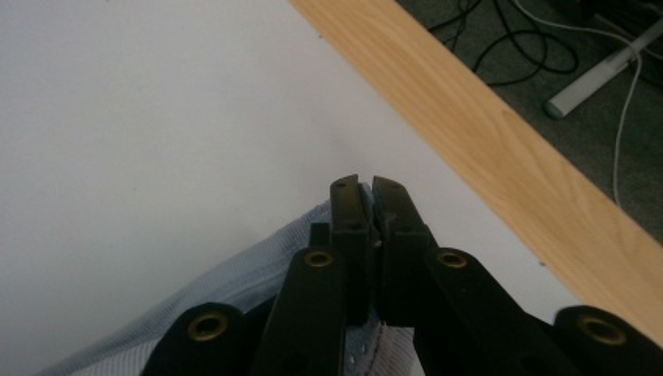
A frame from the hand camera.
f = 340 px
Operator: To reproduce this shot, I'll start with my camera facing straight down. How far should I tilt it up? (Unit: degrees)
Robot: 26°
